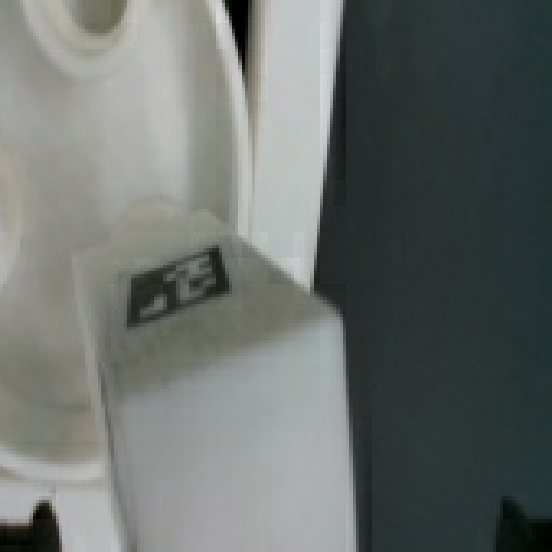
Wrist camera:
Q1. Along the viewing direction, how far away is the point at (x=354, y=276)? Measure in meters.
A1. Maybe 0.188 meters.

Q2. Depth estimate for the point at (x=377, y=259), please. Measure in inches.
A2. Looks like 7.5 inches.

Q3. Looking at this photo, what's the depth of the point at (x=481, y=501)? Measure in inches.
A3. Its depth is about 8.6 inches.

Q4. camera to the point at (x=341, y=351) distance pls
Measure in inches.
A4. The camera is 3.2 inches from the point at (x=341, y=351).

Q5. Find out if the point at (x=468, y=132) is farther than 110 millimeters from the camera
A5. yes

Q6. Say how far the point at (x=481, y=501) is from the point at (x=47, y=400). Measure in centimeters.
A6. That's roughly 17.0 centimeters.

